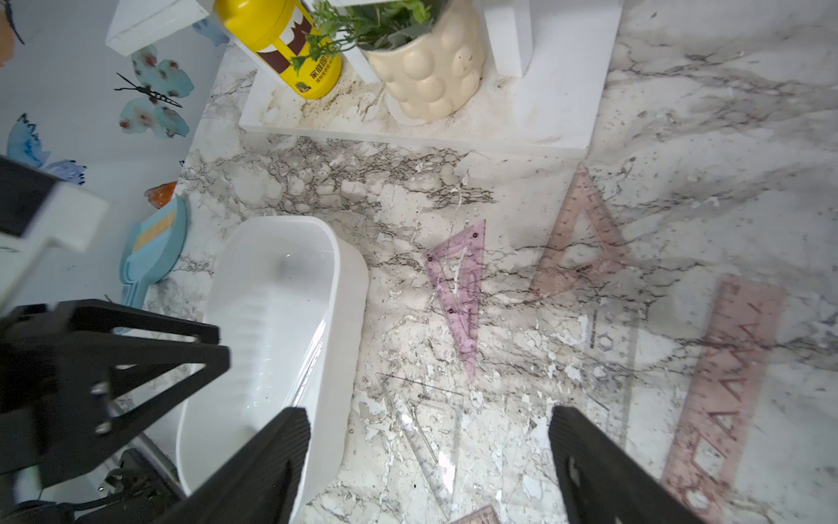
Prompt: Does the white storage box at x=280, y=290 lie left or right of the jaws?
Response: left

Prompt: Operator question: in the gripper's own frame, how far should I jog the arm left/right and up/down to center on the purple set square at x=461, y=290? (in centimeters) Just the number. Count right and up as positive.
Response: 3.4, -5.2

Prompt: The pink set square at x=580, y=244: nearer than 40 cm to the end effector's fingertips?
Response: yes

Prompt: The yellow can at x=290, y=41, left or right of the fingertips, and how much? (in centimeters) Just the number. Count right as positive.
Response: -13.7

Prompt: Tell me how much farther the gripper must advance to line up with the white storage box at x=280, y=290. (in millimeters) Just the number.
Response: 227

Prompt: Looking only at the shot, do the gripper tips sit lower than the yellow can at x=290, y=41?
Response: yes

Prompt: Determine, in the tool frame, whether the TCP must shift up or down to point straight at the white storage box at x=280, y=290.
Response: down

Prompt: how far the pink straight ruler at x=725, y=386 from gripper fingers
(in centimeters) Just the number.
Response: 21.0

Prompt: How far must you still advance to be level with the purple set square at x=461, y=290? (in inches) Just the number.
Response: 6.4

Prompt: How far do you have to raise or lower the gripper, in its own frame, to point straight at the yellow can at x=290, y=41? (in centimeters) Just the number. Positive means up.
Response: 14.1

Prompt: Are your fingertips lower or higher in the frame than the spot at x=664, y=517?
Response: higher

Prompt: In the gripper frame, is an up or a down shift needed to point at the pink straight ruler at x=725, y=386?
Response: down

